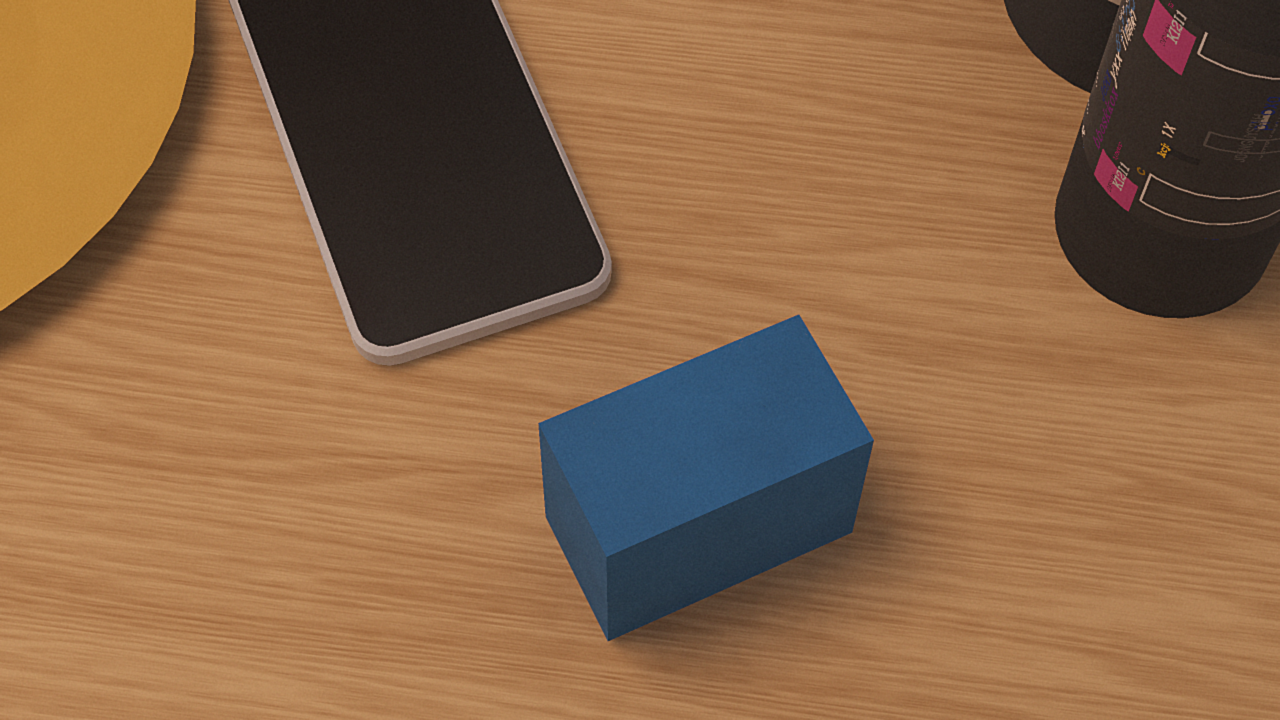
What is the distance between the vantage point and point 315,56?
592 mm

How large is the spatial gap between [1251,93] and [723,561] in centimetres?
16.5

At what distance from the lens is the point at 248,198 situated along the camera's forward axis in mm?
578

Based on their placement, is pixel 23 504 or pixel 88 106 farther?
pixel 88 106

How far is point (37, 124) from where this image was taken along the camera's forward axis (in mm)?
582

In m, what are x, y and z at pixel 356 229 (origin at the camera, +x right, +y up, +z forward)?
(-0.077, 0.035, 0.564)

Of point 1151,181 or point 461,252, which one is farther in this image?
point 461,252

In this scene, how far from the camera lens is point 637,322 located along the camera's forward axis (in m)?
0.56

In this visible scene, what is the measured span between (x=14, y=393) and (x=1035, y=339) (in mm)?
271

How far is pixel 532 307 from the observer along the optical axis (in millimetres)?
554

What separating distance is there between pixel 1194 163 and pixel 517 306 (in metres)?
0.18

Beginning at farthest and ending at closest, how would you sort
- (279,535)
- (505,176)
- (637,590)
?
1. (505,176)
2. (279,535)
3. (637,590)

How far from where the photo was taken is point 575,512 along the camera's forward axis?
1.595 ft

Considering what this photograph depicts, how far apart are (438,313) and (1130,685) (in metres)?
0.20

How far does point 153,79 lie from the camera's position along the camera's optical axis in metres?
0.58

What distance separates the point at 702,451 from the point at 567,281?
0.299 feet

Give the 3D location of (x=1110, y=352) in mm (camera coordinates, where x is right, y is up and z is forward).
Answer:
(126, 2, 557)

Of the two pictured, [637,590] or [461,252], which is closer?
[637,590]

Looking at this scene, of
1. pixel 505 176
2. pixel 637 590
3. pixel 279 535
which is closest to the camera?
pixel 637 590

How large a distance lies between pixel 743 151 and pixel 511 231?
72 millimetres

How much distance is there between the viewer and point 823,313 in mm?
562

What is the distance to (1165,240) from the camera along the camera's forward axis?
53.1 cm

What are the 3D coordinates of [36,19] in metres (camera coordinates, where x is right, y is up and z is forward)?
(-0.174, 0.098, 0.603)
